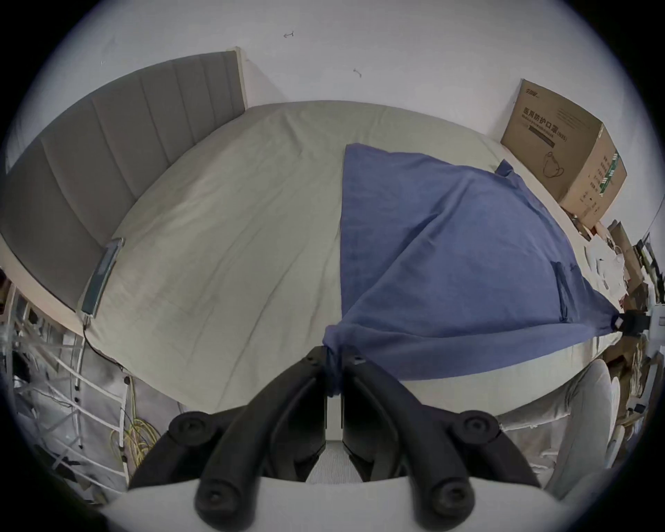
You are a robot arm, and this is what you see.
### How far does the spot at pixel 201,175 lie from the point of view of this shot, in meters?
0.35

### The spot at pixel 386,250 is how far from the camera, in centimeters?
24

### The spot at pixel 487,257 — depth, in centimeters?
23

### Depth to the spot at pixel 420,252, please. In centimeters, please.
23

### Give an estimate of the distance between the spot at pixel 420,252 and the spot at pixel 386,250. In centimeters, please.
4

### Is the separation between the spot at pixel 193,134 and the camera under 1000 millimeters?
Yes.

